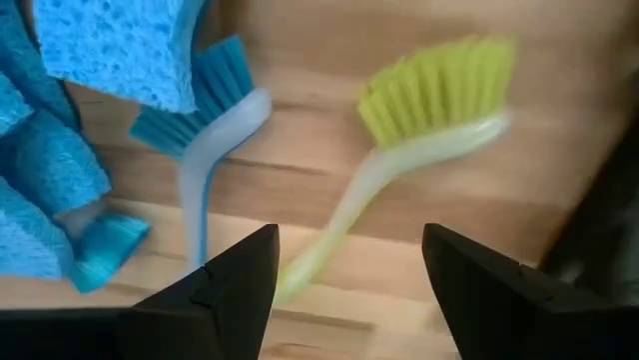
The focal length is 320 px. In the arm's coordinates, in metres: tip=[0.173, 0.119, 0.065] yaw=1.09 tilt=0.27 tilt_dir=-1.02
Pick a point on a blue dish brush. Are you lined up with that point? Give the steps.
Blue dish brush: pixel (205, 151)
Where the gripper would land: (367, 132)
Error right in the picture ≈ -0.077 m
Error up in the picture ≈ -0.001 m
Picture right, in the arm's axes = (cos(yaw), sin(yaw)) = (cos(1.09), sin(1.09)) = (0.462, 0.887)
Picture up, in the arm's axes = (-sin(yaw), cos(yaw)) = (-0.887, 0.462)
Move = error right * picture right + error up * picture up = -0.077 * (0.462, 0.887) + (-0.001) * (-0.887, 0.462) = (-0.035, -0.069) m
New position = tip + move = (0.173, 0.119) + (-0.035, -0.069) = (0.138, 0.050) m
Distance to move = sqrt((-0.035)^2 + (-0.069)^2) = 0.077 m
Lined up (within 0.02 m)? 0.077 >= 0.02, so no
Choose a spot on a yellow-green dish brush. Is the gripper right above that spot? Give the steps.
Yellow-green dish brush: pixel (419, 140)
Where the gripper would land: (367, 132)
Error right in the picture ≈ 0.025 m
Error up in the picture ≈ 0.008 m, ignoring height (the point only appears below the landing spot because of the viewpoint)
Picture right, in the arm's axes = (cos(yaw), sin(yaw)) = (cos(1.09), sin(1.09)) = (0.462, 0.887)
Picture up, in the arm's axes = (-sin(yaw), cos(yaw)) = (-0.887, 0.462)
Move = error right * picture right + error up * picture up = 0.025 * (0.462, 0.887) + 0.008 * (-0.887, 0.462) = (0.004, 0.026) m
New position = tip + move = (0.173, 0.119) + (0.004, 0.026) = (0.177, 0.145) m
Distance to move = sqrt(0.004^2 + 0.026^2) = 0.026 m
Lined up (within 0.02 m)? 0.026 >= 0.02, so no
